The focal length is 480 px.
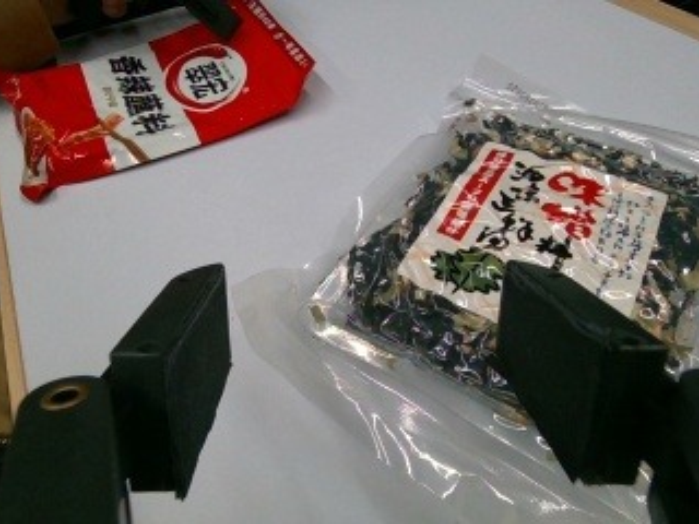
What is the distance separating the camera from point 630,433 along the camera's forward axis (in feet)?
0.237

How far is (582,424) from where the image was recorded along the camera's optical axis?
7.4cm

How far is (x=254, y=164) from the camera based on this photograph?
30.5 cm

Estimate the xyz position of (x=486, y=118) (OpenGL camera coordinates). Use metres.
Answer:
(0.086, 0.091, -0.306)

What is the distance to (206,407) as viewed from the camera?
3.19 inches

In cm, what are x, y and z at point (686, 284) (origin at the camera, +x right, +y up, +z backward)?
(15.4, -1.0, -22.4)

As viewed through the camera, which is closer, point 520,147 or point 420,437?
point 420,437

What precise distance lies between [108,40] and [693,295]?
0.465 metres

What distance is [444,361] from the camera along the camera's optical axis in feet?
0.673

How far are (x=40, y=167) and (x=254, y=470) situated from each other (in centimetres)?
23.7

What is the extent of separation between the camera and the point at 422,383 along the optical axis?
0.677 ft

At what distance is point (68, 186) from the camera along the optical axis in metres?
0.298

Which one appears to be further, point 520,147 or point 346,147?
point 346,147

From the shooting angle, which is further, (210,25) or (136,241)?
(210,25)

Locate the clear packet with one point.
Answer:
(538, 239)

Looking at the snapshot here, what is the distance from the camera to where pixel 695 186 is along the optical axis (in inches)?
10.27

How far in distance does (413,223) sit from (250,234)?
3.63 inches

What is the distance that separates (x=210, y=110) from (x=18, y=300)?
0.178 m

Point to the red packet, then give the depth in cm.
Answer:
(158, 92), 35.1 cm
